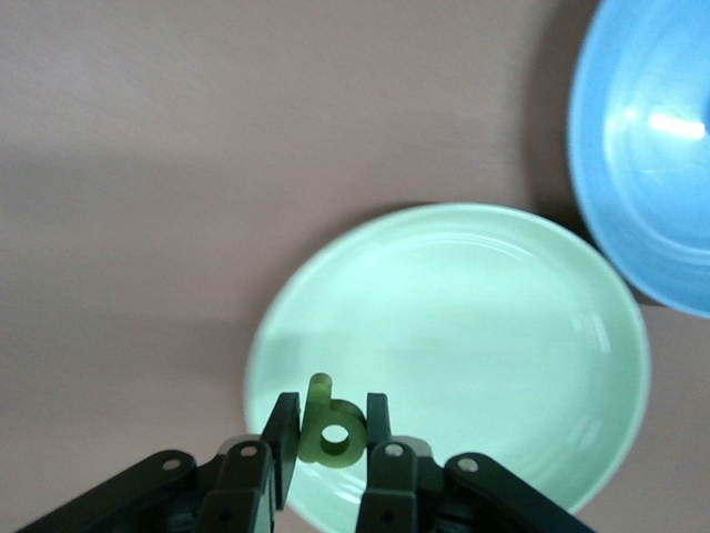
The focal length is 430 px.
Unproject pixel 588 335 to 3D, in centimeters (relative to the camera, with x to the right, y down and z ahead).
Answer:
(12.0, 3.4, 22.3)

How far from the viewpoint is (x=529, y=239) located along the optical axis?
201mm

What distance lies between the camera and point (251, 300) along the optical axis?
222 millimetres

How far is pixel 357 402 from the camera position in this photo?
0.234 metres

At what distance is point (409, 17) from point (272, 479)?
0.191 m

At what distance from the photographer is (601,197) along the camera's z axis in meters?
0.202

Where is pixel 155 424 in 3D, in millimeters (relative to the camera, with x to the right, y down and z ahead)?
(-114, 86, 239)

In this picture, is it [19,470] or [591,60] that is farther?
[19,470]

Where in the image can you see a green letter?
[332,432]

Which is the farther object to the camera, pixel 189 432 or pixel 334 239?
pixel 189 432

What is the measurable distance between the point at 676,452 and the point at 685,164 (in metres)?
0.171

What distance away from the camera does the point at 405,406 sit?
0.236 m

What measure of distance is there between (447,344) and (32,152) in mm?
223

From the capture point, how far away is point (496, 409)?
239mm

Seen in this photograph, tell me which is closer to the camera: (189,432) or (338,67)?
(338,67)

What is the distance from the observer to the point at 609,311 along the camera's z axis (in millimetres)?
210

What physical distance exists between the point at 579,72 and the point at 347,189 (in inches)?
4.33

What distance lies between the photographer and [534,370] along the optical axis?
233mm
